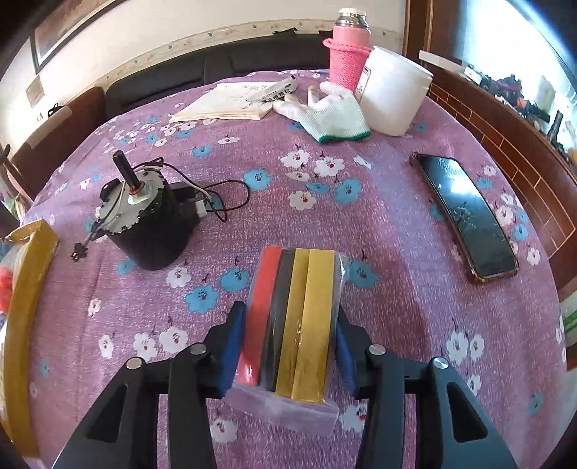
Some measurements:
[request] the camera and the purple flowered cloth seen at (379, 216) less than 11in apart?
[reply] yes
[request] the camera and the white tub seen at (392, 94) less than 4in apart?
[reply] no
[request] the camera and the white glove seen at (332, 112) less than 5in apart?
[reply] no
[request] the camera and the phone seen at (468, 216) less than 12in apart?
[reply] yes
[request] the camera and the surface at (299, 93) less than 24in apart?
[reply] yes
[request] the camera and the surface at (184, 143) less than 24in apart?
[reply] yes
